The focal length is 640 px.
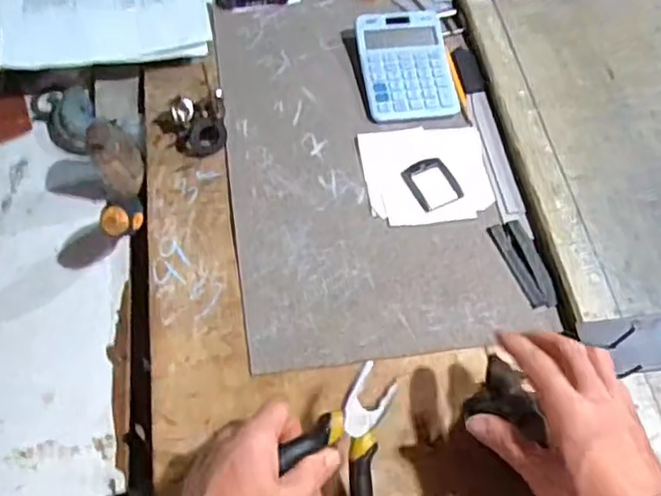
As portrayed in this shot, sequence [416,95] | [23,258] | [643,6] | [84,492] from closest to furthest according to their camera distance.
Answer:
[84,492], [23,258], [416,95], [643,6]

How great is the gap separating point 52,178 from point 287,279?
0.932 feet

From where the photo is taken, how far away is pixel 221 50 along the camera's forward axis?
72.0cm

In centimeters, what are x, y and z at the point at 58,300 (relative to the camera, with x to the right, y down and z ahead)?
(-25.7, 5.0, 60.6)

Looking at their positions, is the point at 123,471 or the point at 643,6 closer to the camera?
the point at 123,471

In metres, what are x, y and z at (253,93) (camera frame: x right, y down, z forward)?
(-0.084, -0.166, 0.692)

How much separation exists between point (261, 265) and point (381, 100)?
22.9cm

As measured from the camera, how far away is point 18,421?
0.56 metres

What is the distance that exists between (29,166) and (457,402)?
497mm

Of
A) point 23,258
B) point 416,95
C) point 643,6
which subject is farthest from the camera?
point 643,6

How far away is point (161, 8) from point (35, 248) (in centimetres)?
29.1

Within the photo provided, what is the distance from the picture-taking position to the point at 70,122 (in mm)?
673

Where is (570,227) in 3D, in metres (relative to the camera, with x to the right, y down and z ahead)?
(0.226, -0.019, 0.606)

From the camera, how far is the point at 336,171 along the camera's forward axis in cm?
64.7

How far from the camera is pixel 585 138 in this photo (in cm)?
66.0

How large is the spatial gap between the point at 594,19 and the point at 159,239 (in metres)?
0.55

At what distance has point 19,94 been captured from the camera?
0.72 metres

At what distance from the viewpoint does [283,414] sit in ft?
1.53

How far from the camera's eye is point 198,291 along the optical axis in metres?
0.58

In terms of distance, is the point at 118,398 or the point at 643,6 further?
the point at 643,6

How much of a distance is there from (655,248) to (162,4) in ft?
1.86

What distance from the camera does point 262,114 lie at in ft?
2.23
